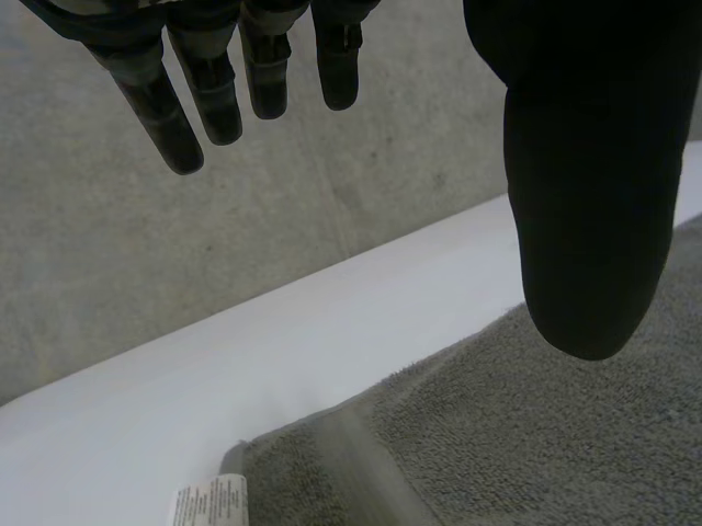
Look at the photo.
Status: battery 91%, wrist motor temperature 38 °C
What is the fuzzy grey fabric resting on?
The fuzzy grey fabric is resting on a smooth white surface.
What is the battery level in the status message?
91%
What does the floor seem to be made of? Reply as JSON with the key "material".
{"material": "concrete"}
What's the depth to the surface at (178, 364)? Report lengths in centimeters. Reply in plain English.
It's roughly 51.1 cm from the lens.
Checking: how far is the surface at (496, 365) from my camera right now? Report lengths in centimeters. Reply in plain English.
The depth is 31.4 cm.
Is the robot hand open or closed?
It is open
